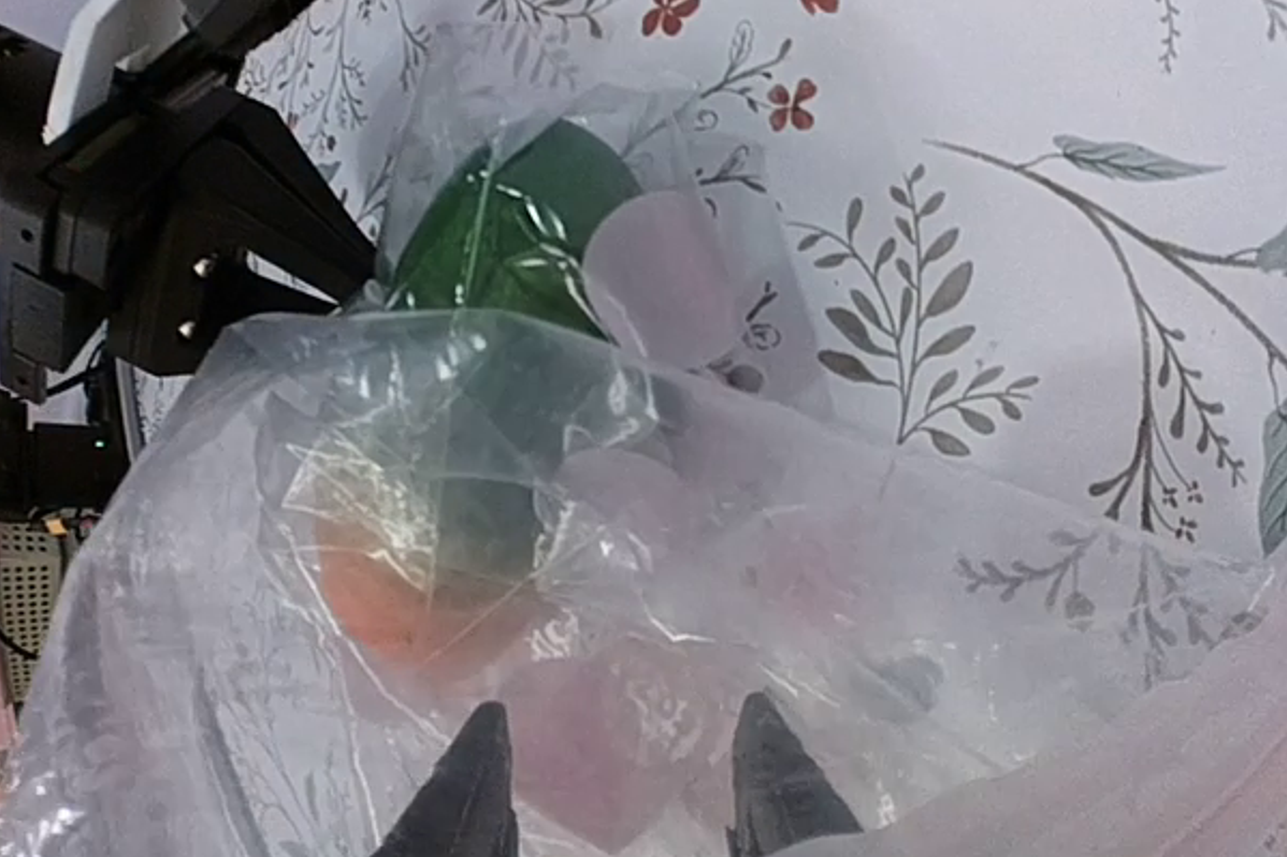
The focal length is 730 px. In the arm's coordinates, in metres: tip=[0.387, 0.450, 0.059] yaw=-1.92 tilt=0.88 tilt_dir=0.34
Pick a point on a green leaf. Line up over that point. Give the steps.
Green leaf: pixel (1120, 162)
Where the gripper would land: (751, 674)
Offset right in the image ≈ 0.075 m
Offset up in the image ≈ 0.081 m
Image right, in the arm's axes = (cos(yaw), sin(yaw)) = (cos(-1.92), sin(-1.92)) = (-0.342, -0.940)
Image up, in the arm's axes = (-sin(yaw), cos(yaw)) = (0.940, -0.342)
Move = offset right × image right + offset up × image up = 0.075 × (-0.342, -0.940) + 0.081 × (0.940, -0.342) = (0.050, -0.098) m
Goal = tip + move = (0.387, 0.450) + (0.050, -0.098) = (0.437, 0.352) m
Length of the move = √(0.050² + (-0.098)²) = 0.110 m
Lined up before moving (within 0.02 m)? 0.110 ≥ 0.02, so no
